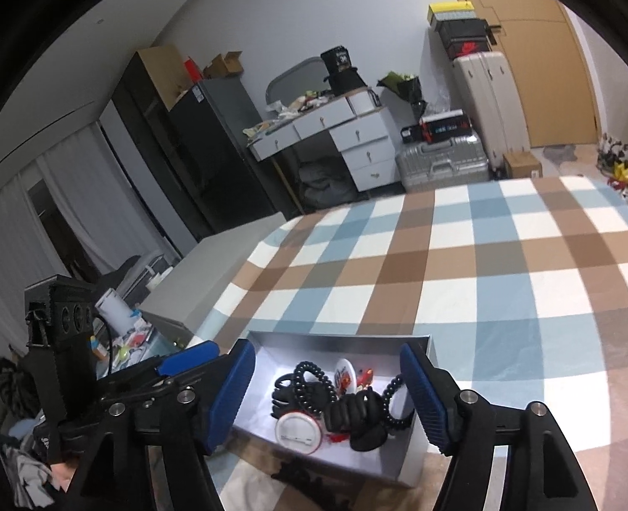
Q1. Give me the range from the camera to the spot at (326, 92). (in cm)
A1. Its depth is about 147.7 centimetres.

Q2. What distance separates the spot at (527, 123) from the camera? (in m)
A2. Close to 1.153 metres.

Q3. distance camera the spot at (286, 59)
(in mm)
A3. The depth is 1625 millimetres.

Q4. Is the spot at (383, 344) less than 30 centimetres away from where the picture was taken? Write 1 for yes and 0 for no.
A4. 1

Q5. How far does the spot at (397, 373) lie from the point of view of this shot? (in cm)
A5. 19.1 centimetres or so.

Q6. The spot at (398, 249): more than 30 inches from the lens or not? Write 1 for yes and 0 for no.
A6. 0

